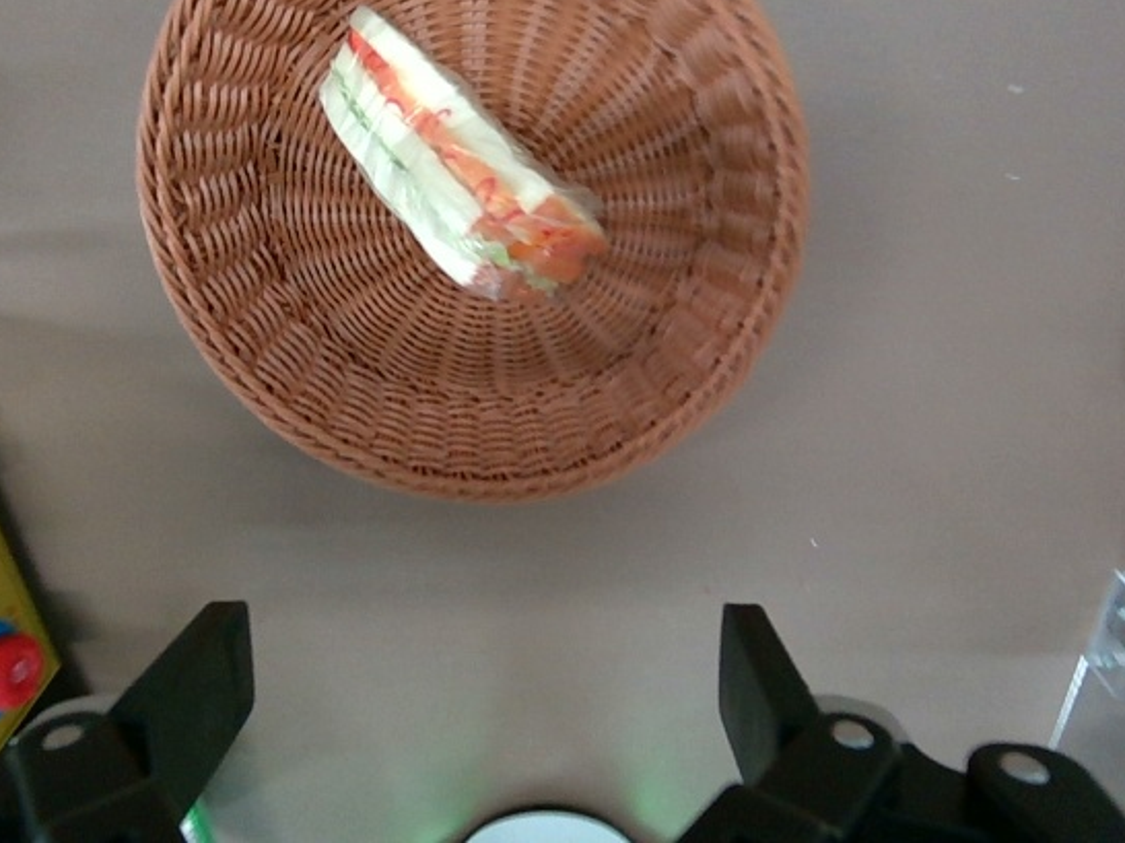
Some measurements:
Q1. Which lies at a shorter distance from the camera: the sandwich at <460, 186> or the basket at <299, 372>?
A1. The sandwich

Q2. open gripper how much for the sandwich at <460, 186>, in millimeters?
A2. Around 49 millimeters

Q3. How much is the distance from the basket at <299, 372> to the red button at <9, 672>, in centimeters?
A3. Around 24.7 centimeters

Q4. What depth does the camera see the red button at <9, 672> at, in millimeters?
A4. Around 445 millimeters

